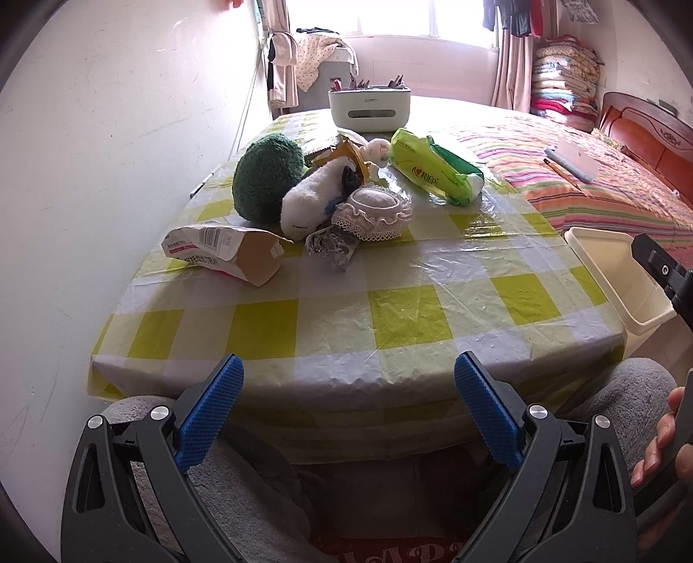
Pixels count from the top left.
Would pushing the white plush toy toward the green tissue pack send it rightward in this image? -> yes
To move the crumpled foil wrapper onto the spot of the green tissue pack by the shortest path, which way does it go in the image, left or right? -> right
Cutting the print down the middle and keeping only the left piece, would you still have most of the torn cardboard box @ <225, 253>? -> yes
